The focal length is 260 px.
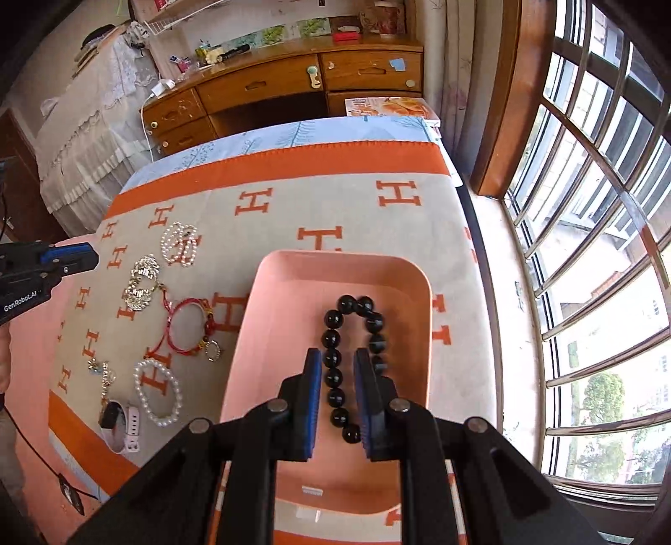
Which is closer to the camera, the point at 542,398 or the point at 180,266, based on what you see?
the point at 180,266

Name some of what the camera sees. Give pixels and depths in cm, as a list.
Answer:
- pink plastic tray (285, 302): 22.3 cm

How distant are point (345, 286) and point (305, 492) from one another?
6.61 inches

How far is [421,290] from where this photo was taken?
17.7 centimetres

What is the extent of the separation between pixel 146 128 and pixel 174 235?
40.71 inches

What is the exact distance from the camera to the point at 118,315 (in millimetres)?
251

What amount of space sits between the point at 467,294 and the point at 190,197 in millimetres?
385

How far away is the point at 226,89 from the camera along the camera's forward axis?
675mm

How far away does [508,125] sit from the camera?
0.461 meters

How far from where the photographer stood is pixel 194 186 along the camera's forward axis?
33.8 centimetres

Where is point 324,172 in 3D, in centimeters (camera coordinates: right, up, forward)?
(-1.5, 14.8, 30.2)

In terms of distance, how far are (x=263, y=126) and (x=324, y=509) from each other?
1.166 m

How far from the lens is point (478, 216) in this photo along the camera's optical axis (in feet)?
2.224

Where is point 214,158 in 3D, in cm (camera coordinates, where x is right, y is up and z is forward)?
(-21.3, 22.9, 37.1)

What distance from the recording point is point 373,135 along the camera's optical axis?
33.5cm

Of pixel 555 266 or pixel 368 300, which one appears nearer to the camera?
pixel 368 300

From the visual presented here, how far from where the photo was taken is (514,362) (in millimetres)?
481

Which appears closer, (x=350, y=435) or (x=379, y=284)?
(x=350, y=435)
